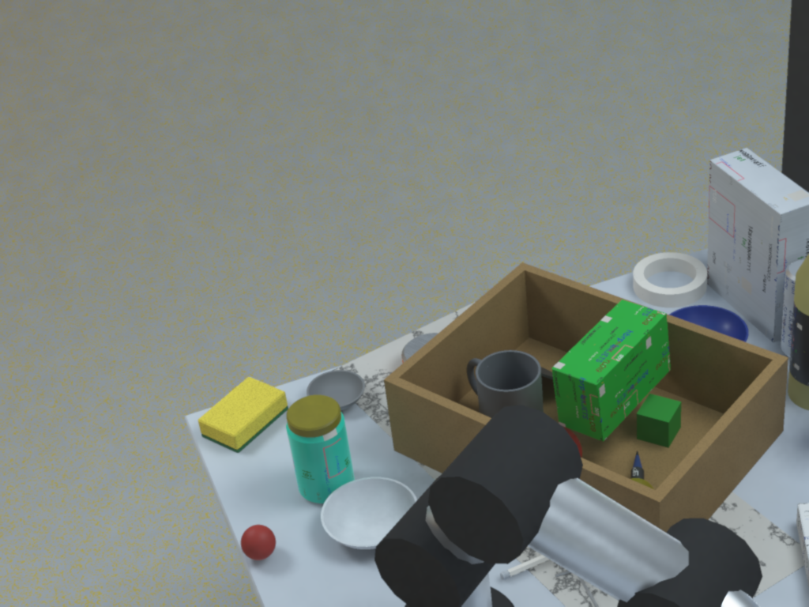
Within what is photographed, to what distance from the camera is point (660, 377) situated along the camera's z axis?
1.826m

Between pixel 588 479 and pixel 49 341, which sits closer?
pixel 588 479

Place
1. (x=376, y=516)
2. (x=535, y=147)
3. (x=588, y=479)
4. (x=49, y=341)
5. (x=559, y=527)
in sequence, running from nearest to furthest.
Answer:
(x=559, y=527) < (x=588, y=479) < (x=376, y=516) < (x=49, y=341) < (x=535, y=147)

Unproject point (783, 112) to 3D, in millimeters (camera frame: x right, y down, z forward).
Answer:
(984, -496, 3723)

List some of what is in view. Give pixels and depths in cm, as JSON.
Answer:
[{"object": "jar", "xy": [318, 446], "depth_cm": 174.6}, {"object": "pencil", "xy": [523, 567], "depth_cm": 167.5}]

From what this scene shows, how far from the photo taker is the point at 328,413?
1753 mm

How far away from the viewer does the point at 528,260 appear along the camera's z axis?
3.304 m

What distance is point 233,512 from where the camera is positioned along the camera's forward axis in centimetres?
181.4

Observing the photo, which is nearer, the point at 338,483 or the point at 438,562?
the point at 438,562

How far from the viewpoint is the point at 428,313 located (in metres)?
3.179

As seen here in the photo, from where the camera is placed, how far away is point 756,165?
1.948 meters

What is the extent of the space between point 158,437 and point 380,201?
0.943 m

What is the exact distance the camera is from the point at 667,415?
5.923 ft

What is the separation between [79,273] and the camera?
3459mm

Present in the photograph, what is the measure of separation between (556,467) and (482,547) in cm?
10.5

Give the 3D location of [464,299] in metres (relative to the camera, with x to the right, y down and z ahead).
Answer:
(0.134, -0.010, 3.208)

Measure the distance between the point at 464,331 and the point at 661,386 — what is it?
0.273m

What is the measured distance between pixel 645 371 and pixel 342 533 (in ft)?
1.402
